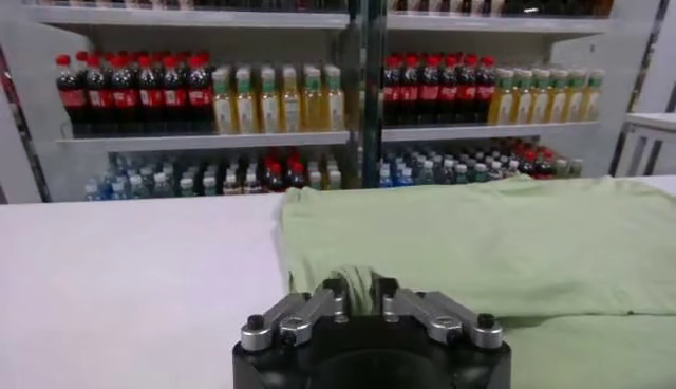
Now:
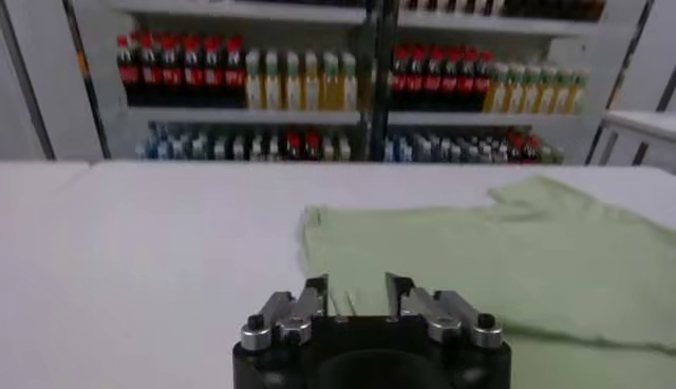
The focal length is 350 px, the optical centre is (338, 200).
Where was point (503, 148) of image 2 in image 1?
[513, 163]
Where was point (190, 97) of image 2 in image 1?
[149, 122]
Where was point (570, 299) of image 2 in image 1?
out of view
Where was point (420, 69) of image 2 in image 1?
[415, 77]
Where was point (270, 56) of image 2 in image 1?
[242, 71]
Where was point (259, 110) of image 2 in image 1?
[231, 133]
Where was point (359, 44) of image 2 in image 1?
[344, 56]
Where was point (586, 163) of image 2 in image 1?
[610, 174]
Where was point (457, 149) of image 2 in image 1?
[463, 166]
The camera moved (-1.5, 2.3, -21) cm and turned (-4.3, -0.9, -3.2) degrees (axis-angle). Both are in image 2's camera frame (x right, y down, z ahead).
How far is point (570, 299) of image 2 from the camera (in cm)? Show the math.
In image 1: out of view, so can't triangulate
Depth ≈ 39.3 cm
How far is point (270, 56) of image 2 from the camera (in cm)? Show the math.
In image 1: (242, 71)
Lens distortion: small
Corrected for the turn = (242, 71) rotated by (4.3, 0.9, 3.2) degrees = (253, 36)
Disparity in y = 36 − 56 = -20 px
Pixels from centre = 36 − 200 = -164 px
Depth = (focal length × move down − pixels from centre × move ahead) / disparity = (350 × 2.3 − (-164) × (-21)) / (-20) = (805 − 3444) / (-20) = -2639 / (-20) = 131.9 cm
